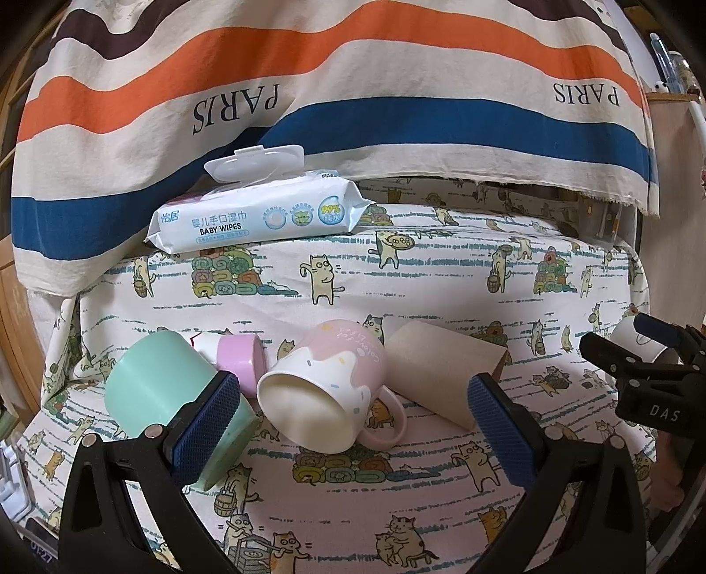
[request] Would you say pixel x=199, y=384 lies more than 0.3 m from where the camera is?
[reply] nope
[request] How far away does pixel x=261, y=162 sit from the point where this was shot in m?
[reply] It's 0.236 m away.
[request] I want to know how far pixel x=172, y=139 is from the camera. (in m)
[reply] Around 0.172 m.
[request] Could you estimate how far pixel x=347, y=376 is from the camera in m?
[reply] The camera is 0.176 m from pixel x=347, y=376.
